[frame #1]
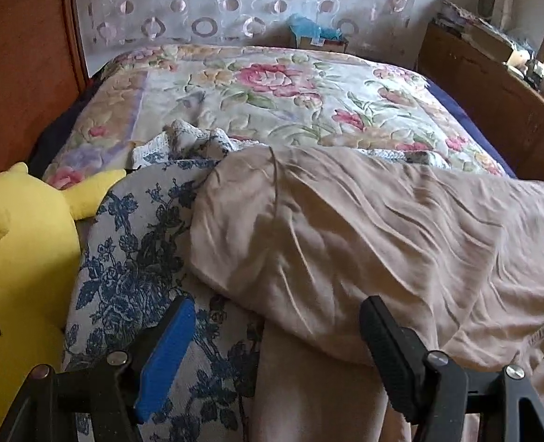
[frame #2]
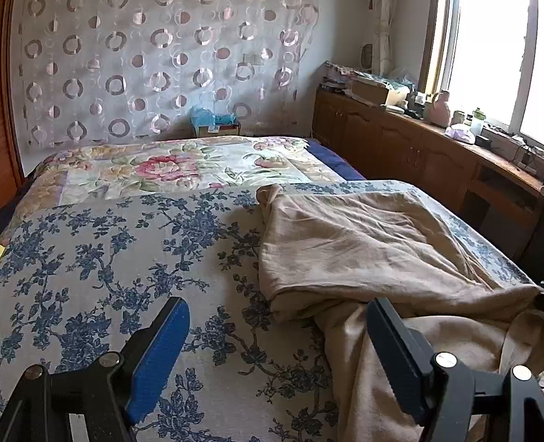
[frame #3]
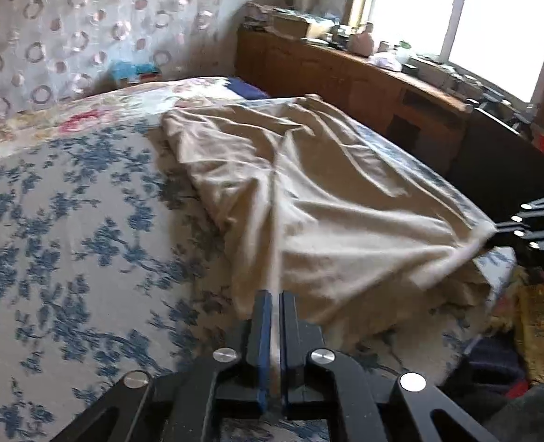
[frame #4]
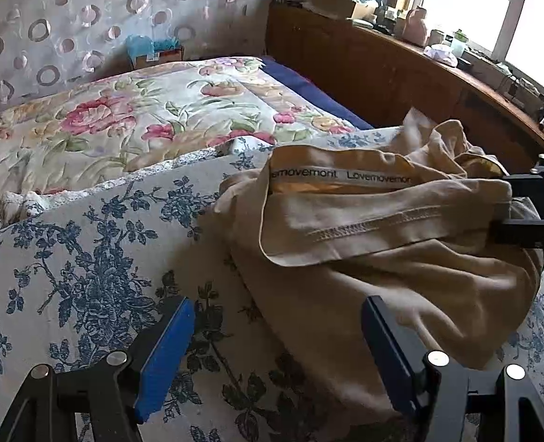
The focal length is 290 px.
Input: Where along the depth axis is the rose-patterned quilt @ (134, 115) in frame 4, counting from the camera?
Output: 77.3 centimeters
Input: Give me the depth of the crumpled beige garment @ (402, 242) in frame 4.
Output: 13.1 centimeters
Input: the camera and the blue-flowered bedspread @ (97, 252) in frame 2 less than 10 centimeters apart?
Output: no
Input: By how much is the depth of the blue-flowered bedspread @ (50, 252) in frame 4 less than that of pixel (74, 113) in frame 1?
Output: 48.2 centimeters
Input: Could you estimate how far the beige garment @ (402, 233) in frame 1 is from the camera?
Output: 15.5 centimeters
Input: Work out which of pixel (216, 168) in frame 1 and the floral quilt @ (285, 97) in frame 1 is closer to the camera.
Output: pixel (216, 168) in frame 1
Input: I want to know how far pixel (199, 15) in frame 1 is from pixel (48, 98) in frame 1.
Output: 121.1 centimeters
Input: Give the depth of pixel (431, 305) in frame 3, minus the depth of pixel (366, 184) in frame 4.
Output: 5.2 centimeters
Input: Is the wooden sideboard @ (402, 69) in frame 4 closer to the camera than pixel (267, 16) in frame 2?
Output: yes
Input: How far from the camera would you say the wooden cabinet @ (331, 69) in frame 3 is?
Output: 148.8 centimeters
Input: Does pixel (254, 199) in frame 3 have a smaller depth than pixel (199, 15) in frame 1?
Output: yes
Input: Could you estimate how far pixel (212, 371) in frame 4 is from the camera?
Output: 12.6 centimeters
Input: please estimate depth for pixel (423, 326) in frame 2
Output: 18.7 centimeters
